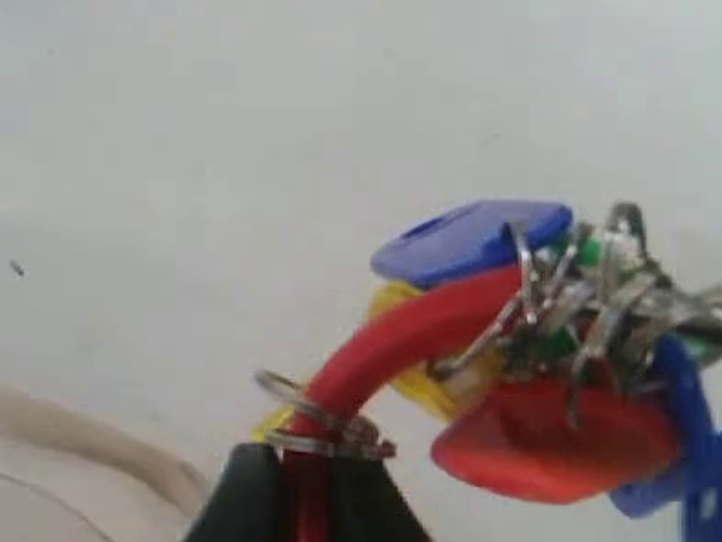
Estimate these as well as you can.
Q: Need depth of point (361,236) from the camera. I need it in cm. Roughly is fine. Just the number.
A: 37
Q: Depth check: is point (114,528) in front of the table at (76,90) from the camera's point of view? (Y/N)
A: Y
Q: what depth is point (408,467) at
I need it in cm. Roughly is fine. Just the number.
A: 35
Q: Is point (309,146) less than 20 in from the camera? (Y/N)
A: Y
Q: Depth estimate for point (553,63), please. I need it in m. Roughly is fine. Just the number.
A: 0.41
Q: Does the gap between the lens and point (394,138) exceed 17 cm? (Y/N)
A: Y
